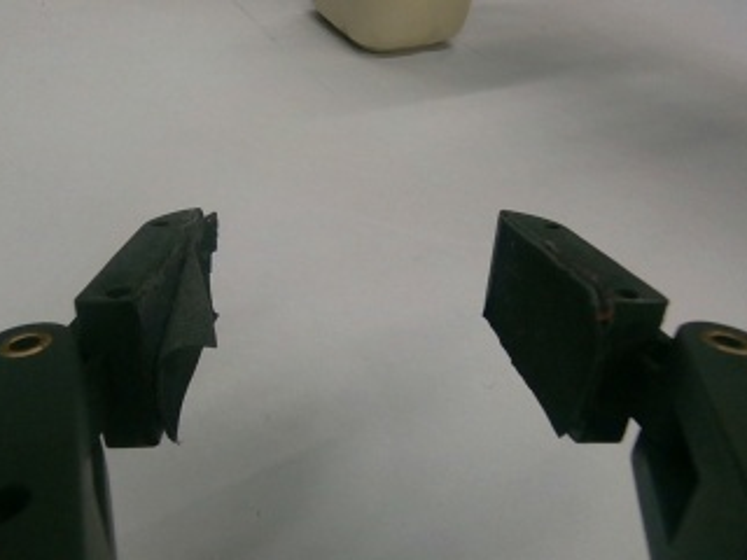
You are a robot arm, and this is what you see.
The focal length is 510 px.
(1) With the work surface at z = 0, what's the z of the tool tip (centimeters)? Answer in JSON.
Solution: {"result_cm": 5.4}
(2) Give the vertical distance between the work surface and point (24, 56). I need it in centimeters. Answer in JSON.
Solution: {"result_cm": 0.0}
